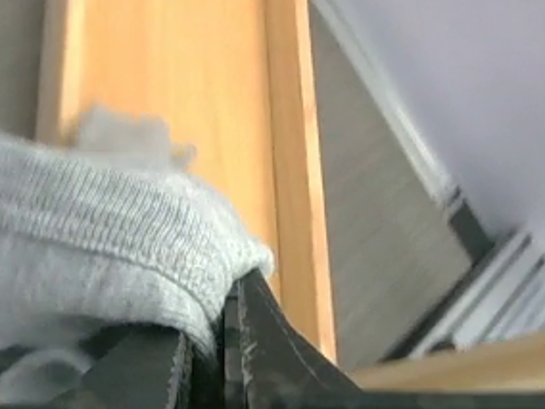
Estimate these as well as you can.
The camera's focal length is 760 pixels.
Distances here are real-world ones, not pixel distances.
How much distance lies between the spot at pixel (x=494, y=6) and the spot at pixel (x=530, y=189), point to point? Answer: distance from the spot at pixel (x=494, y=6) to the spot at pixel (x=530, y=189) is roughly 21.4 cm
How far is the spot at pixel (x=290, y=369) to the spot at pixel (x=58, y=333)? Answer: Going straight from the spot at pixel (x=290, y=369) to the spot at pixel (x=58, y=333) covers 4.4 cm.
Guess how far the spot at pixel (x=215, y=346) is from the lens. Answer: Along the camera's viewing axis, the spot at pixel (x=215, y=346) is 10.6 cm out.
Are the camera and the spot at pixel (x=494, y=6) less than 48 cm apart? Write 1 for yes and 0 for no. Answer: 0
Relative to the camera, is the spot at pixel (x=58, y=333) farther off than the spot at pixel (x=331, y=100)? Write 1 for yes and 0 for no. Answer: 0
